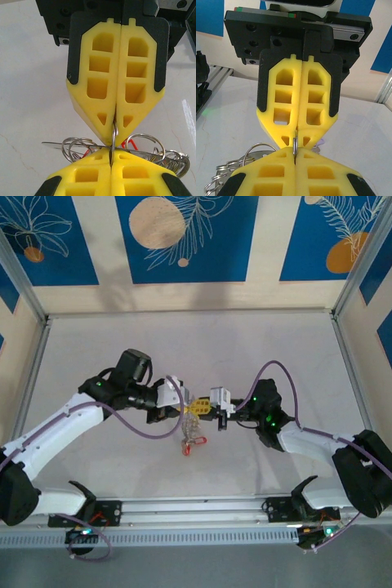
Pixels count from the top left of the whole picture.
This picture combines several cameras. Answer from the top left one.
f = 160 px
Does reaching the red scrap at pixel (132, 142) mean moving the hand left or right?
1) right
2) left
1) right
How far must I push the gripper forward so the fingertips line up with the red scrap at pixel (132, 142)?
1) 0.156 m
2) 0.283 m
1) 0.156 m
